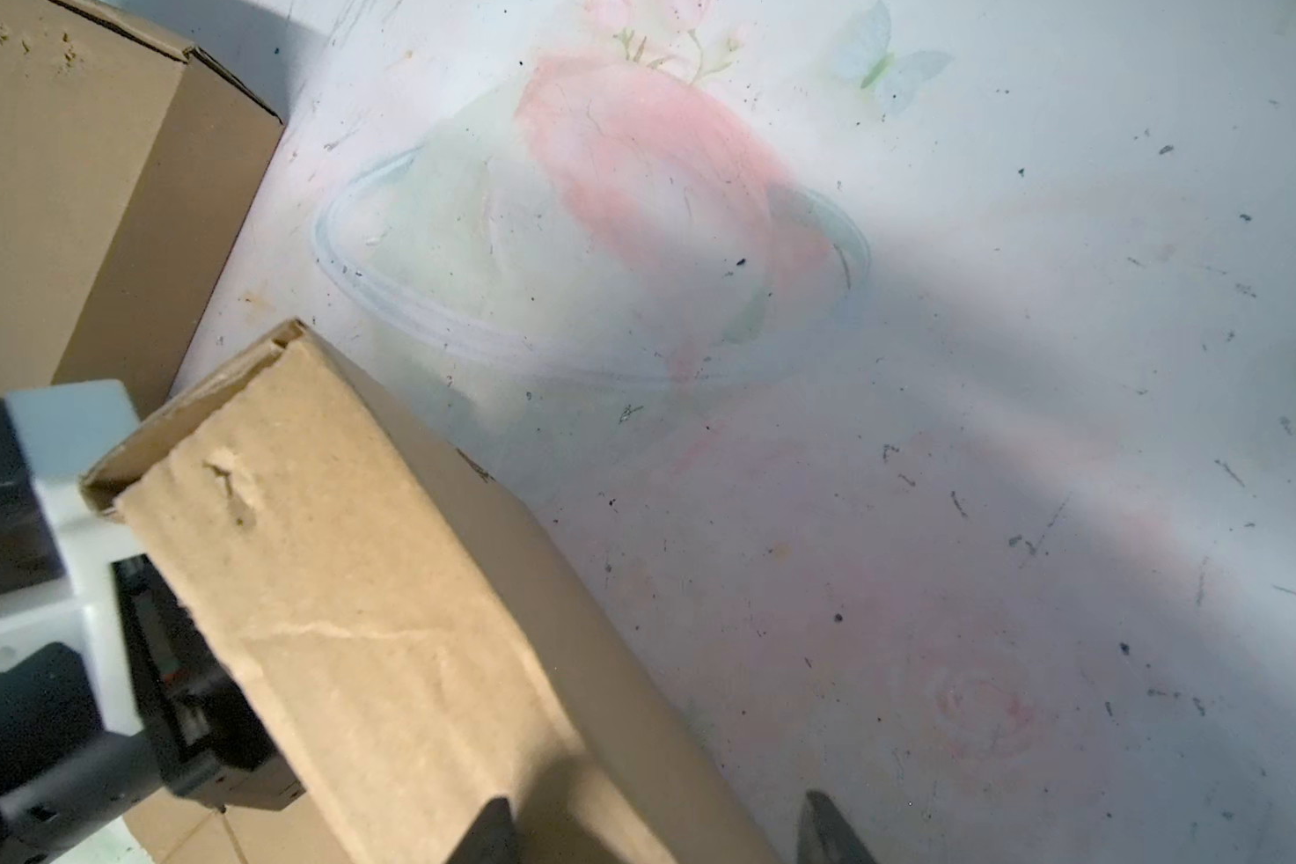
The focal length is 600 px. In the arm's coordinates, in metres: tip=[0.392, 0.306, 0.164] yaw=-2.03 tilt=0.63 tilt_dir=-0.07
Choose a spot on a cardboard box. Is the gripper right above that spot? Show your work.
Cardboard box: at (94, 157)
Spot straight below the gripper: (644, 828)
Gap right in the image ≈ -0.296 m
Gap up in the image ≈ 0.219 m
Image right, in the arm's axes = (cos(yaw), sin(yaw)) = (cos(-2.03), sin(-2.03)) = (-0.443, -0.896)
Image up, in the arm's axes = (-sin(yaw), cos(yaw)) = (0.896, -0.443)
Move = gap right × image right + gap up × image up = -0.296 × (-0.443, -0.896) + 0.219 × (0.896, -0.443) = (0.327, 0.168) m
New position = tip + move = (0.392, 0.306) + (0.327, 0.168) = (0.719, 0.474) m
Length of the move = √(0.327² + 0.168²) = 0.368 m
Lined up (within 0.02 m)? 0.368 ≥ 0.02, so no
